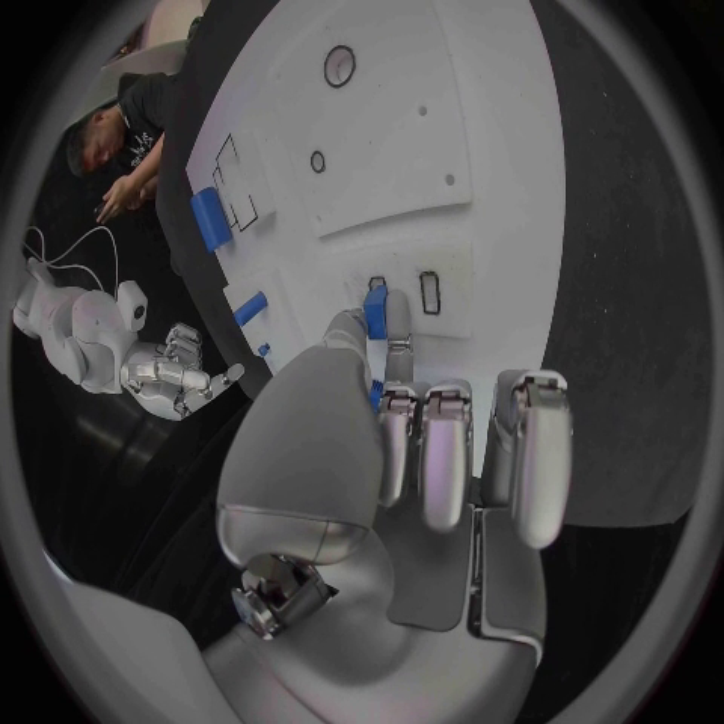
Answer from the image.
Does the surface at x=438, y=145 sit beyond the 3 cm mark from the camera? yes
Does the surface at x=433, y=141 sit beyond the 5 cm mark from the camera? yes
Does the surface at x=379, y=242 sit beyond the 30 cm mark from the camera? no
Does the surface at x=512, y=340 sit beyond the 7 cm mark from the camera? yes
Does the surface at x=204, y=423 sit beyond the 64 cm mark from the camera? yes
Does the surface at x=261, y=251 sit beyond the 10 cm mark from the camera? yes
